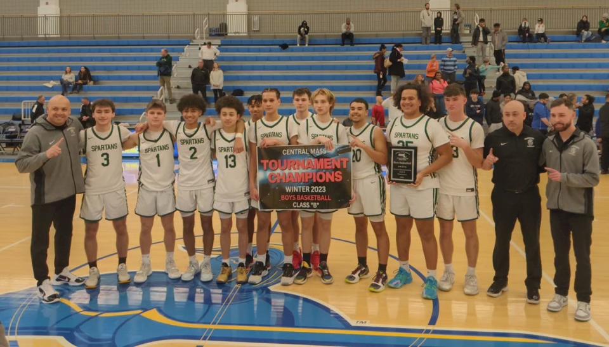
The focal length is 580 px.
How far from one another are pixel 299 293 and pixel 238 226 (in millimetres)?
865

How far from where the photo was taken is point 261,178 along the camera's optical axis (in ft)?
17.8

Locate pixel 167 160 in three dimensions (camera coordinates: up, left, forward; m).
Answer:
(0.12, 1.29, 5.50)

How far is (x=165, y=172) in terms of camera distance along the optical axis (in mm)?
5488

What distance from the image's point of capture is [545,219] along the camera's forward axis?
8180 mm

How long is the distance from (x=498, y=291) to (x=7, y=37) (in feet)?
82.0

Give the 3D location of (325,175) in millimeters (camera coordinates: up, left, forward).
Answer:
(-17, -188, 5332)

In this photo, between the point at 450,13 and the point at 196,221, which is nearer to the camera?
the point at 196,221

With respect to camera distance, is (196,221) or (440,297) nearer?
(440,297)

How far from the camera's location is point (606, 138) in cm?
1230

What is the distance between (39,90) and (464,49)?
14.7m

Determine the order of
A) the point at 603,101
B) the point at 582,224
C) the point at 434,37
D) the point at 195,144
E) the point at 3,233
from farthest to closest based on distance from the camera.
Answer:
the point at 434,37 → the point at 603,101 → the point at 3,233 → the point at 195,144 → the point at 582,224

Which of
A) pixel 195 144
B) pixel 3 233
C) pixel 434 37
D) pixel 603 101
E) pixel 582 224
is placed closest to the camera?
pixel 582 224

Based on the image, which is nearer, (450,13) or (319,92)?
(319,92)

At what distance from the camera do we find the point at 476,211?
510 cm

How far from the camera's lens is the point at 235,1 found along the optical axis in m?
24.2

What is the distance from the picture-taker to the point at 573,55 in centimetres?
2014

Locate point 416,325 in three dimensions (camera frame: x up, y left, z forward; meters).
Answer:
(-1.20, -0.88, 4.61)

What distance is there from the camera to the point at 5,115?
18.6 meters

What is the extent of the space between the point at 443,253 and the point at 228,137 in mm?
2256

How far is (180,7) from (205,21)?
2.10 meters

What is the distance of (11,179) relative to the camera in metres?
12.1

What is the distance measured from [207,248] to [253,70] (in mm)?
15384
